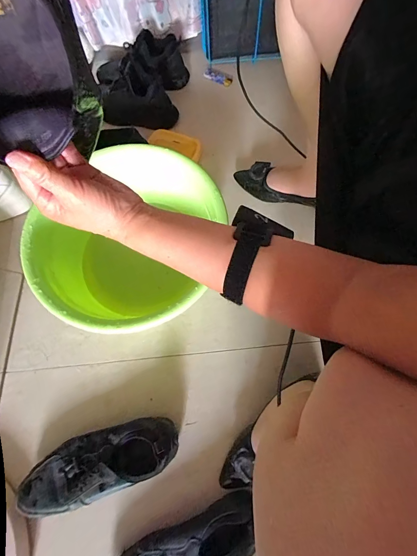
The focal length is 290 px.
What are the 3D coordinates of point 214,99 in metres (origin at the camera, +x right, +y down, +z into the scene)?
(0.019, -0.518, 0.838)

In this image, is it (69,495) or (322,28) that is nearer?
(322,28)

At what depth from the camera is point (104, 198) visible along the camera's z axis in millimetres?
264

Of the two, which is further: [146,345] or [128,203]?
[146,345]

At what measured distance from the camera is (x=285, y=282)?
0.830ft

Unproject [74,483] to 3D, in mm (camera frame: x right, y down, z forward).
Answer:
(-217, 333, 467)

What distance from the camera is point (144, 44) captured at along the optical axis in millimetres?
711

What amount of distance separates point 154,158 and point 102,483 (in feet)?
1.879

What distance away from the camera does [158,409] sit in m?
0.534

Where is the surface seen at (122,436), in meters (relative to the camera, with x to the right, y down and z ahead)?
(-0.142, 0.264, 0.480)

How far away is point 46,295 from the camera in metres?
0.462

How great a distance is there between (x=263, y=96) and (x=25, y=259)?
0.735 metres

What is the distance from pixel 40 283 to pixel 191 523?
45.0cm

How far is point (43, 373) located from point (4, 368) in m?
0.083

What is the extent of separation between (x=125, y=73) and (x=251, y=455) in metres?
0.848

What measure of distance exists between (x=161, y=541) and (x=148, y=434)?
15.4cm

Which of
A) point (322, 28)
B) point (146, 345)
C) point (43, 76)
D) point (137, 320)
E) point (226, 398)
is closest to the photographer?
point (43, 76)

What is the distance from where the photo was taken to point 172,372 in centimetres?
55.8

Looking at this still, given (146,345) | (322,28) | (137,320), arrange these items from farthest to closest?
(146,345) → (137,320) → (322,28)

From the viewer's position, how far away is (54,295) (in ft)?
1.542

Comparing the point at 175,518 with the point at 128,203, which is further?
the point at 175,518

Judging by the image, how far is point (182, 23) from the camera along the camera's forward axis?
797 mm

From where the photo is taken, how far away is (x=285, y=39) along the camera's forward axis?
0.363 m
